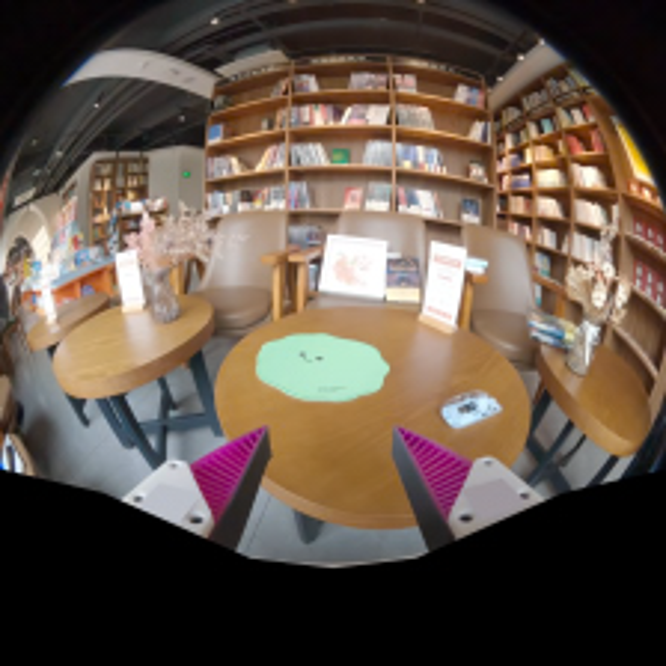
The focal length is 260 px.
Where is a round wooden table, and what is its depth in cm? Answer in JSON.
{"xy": [358, 447], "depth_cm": 31.5}
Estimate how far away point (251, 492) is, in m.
0.103
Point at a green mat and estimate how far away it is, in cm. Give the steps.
Location: (322, 367)
Edge pixels: (257, 367), (388, 367)
Apparent span = 388 - 257 = 131 px
Actual span ~ 24.6 cm
Distance = focal length * actual span / apparent span = 260 * 24.6 / 131 = 48.8 cm
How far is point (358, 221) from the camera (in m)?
1.237
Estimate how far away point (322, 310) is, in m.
0.740
